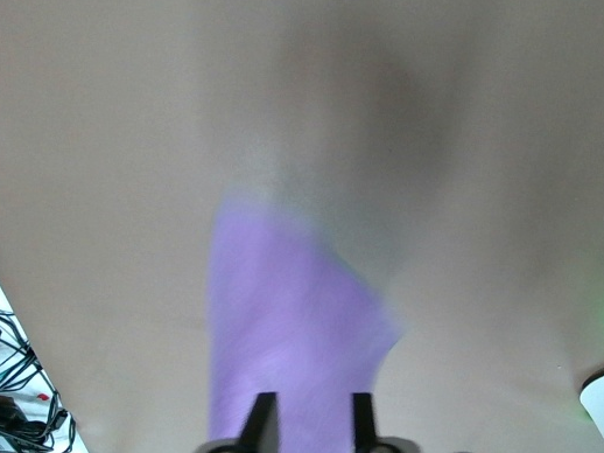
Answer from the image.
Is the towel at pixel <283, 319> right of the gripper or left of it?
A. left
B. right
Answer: A
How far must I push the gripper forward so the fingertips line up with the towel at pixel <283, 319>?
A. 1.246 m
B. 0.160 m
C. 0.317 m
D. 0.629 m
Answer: B
